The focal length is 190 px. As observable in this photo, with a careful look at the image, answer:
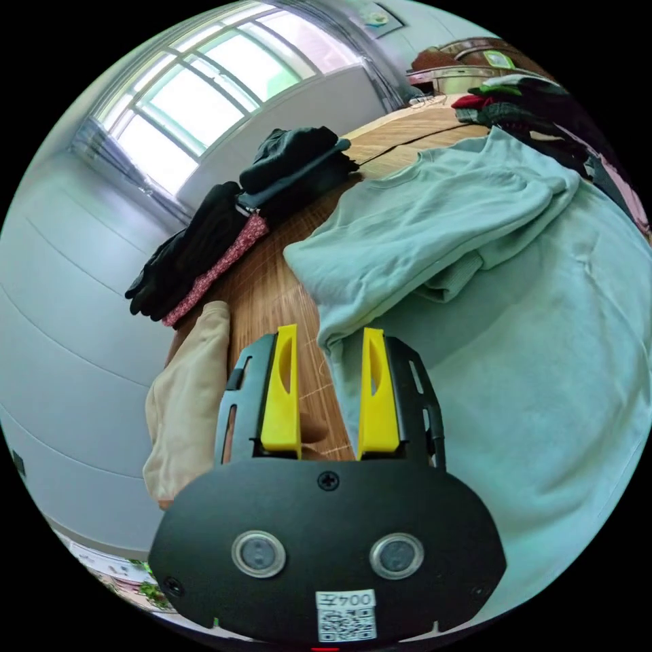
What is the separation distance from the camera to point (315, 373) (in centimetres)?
24.7

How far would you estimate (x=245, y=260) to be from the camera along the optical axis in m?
0.588

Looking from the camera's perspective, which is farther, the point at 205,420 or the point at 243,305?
the point at 243,305

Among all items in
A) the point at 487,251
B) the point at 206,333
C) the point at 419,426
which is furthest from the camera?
the point at 206,333

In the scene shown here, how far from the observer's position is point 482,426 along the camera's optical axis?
112 millimetres

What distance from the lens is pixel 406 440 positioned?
62mm

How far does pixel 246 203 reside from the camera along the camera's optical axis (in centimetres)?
46.6

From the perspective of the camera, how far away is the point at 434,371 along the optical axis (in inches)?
6.16

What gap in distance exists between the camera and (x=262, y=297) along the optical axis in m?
0.408

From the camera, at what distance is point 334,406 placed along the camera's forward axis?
0.212 m

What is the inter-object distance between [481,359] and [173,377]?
56.5 cm

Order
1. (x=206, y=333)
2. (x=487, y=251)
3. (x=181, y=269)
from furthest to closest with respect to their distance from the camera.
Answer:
(x=181, y=269) > (x=206, y=333) > (x=487, y=251)

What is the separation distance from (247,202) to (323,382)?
0.554 metres

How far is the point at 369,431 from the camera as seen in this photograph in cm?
6.6

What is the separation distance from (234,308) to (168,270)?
0.337 meters

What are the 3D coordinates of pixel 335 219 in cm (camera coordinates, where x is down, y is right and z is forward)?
(-23.6, 1.7, 36.2)

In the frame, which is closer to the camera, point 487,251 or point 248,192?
point 487,251

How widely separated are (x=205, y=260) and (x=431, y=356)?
0.682 m

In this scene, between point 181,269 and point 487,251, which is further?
point 181,269

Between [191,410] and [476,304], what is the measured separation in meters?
0.418

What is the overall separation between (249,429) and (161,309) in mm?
843

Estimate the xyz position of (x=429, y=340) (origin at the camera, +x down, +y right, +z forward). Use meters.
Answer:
(0.008, 0.098, 0.171)

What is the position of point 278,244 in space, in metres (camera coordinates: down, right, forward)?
(-0.245, -0.137, 0.494)
